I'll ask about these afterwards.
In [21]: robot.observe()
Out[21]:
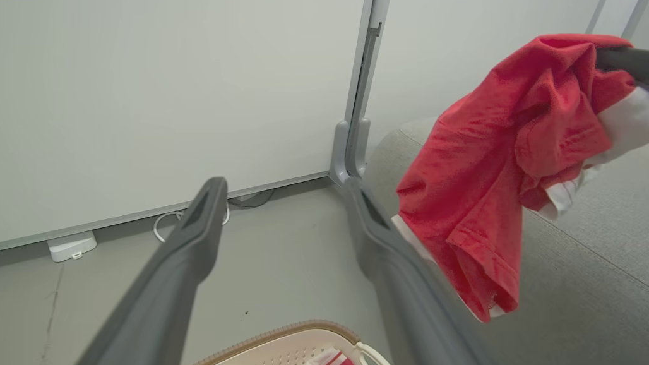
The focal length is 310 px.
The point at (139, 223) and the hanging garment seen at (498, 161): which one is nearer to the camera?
the hanging garment seen at (498, 161)
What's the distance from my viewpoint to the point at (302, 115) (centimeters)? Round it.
78 cm
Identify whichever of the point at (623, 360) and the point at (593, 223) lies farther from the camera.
the point at (593, 223)
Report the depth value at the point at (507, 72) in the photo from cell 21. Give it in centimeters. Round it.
19 cm
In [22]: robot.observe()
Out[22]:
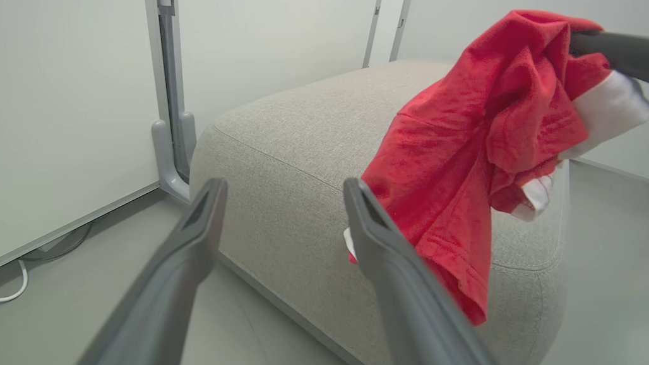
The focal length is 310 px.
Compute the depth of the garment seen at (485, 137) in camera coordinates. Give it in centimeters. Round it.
19 cm
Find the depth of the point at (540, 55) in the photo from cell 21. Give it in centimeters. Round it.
18 cm
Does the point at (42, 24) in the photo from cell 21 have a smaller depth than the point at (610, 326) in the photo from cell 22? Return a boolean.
true
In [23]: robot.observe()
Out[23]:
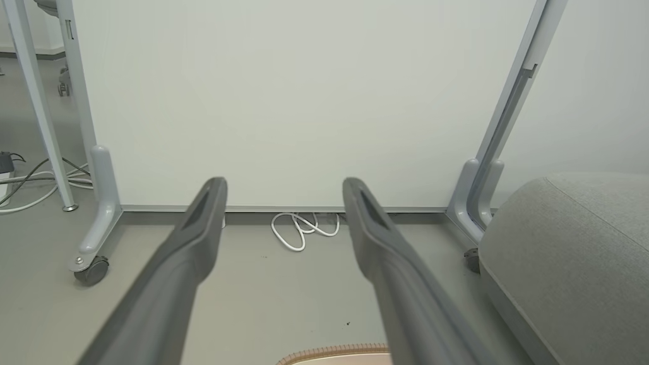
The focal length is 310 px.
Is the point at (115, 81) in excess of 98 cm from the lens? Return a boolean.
false
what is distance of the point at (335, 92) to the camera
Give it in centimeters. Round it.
69 cm
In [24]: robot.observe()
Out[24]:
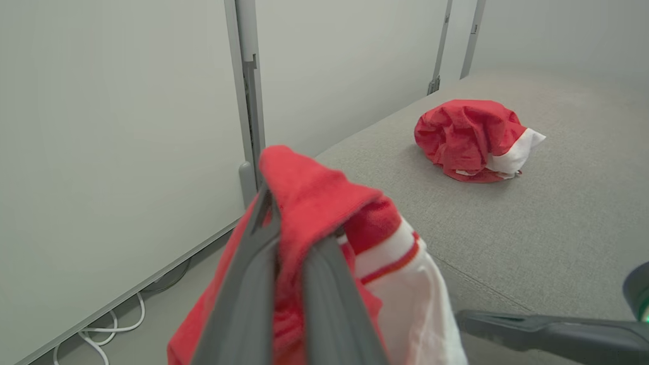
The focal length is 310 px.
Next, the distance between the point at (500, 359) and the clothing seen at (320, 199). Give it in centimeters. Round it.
38 cm
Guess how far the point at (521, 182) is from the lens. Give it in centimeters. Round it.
49 cm
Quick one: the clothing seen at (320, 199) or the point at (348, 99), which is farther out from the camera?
the point at (348, 99)
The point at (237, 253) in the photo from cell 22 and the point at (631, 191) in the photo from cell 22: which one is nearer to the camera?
the point at (237, 253) in the photo from cell 22
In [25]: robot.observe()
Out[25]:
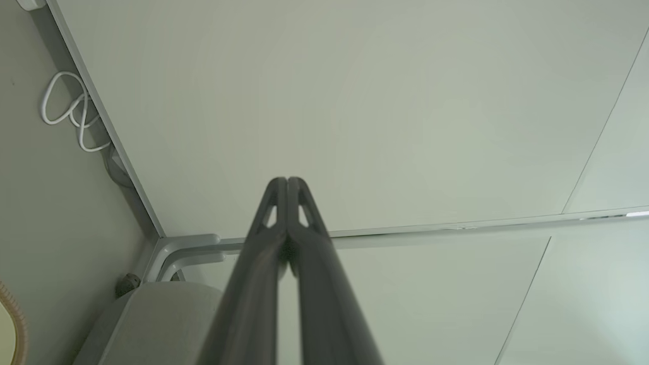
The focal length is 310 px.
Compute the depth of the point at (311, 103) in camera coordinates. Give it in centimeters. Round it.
67 cm
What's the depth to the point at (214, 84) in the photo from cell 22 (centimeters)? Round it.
77 cm
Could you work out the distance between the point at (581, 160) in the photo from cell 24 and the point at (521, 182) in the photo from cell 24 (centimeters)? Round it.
15 cm
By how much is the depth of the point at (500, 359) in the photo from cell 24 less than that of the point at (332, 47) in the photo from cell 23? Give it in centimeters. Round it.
28 cm
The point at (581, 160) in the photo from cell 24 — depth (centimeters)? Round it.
54 cm
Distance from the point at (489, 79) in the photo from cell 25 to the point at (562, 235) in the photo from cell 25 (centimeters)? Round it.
56 cm
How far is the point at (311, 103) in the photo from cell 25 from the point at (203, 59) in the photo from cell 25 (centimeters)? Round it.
24 cm
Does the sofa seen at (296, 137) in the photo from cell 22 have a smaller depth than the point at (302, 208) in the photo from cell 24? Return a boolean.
false
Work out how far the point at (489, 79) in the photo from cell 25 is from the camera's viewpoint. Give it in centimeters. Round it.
67 cm
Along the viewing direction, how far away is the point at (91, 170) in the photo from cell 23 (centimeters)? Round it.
66 cm
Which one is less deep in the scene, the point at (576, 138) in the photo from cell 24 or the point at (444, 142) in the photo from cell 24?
the point at (444, 142) in the photo from cell 24
